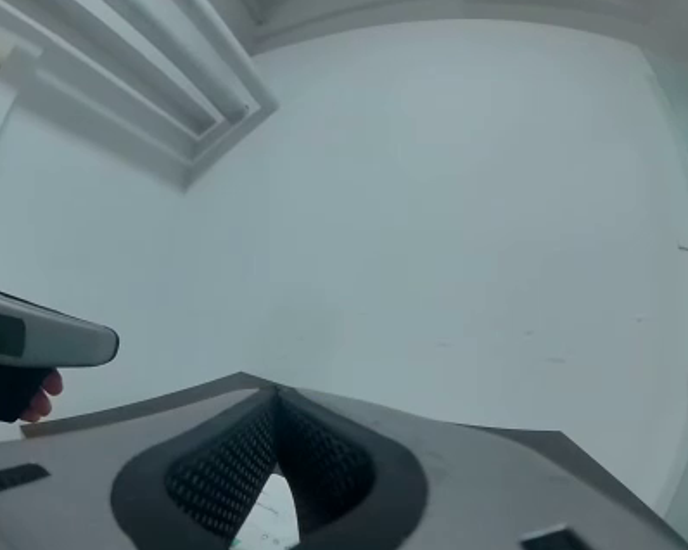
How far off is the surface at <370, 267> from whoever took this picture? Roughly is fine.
Around 39 inches.
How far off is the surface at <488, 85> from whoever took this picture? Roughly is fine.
Around 39 inches.
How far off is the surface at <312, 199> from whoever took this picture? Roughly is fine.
Around 42 inches.
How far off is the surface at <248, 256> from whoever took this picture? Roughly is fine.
Around 43 inches.
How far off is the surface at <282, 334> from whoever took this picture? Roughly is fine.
Around 40 inches.
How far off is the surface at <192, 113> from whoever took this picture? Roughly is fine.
Around 46 inches.
